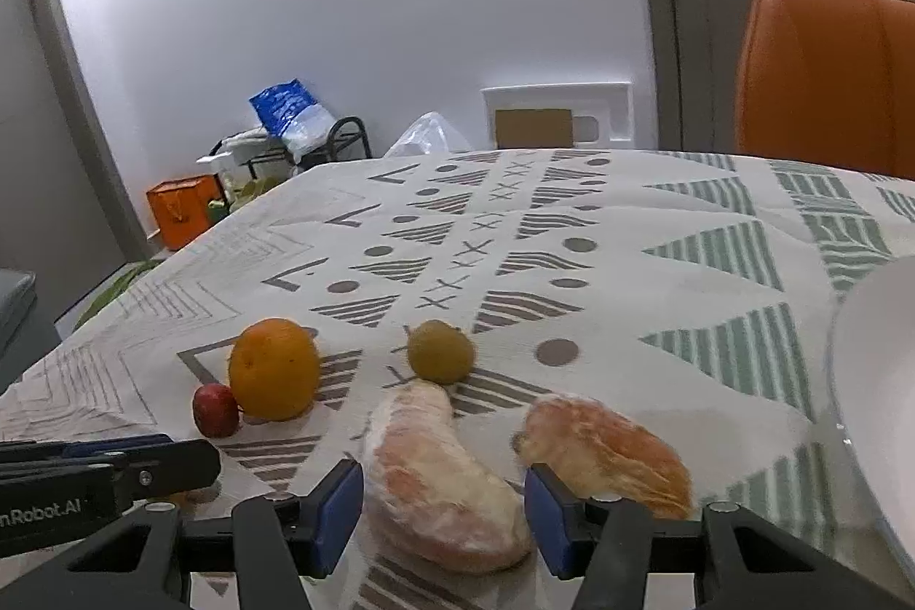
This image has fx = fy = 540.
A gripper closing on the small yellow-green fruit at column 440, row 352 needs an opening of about 2.8 cm.
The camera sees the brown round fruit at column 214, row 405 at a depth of 22.1 cm.
